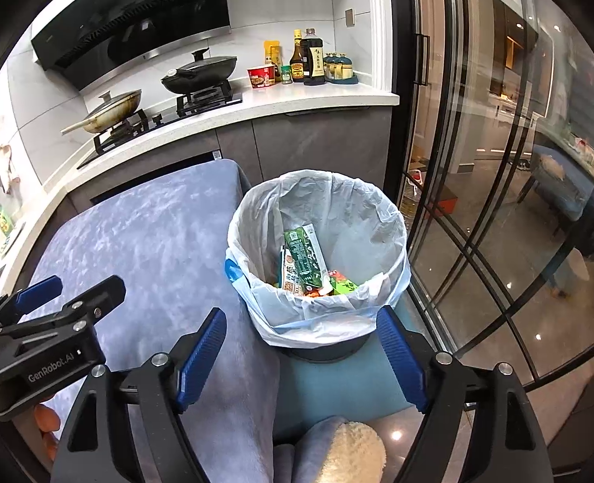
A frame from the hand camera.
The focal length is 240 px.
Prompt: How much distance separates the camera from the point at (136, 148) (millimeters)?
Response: Around 613 mm.

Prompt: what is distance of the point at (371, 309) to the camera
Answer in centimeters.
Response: Maybe 25.2 cm.

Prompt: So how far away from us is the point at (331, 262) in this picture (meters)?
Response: The point at (331, 262) sits about 0.511 m away.

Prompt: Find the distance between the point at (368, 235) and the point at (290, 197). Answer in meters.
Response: Approximately 0.156 m.

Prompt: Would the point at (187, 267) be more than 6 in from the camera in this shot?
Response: yes

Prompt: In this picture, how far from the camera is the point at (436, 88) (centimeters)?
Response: Close to 59.8 cm.

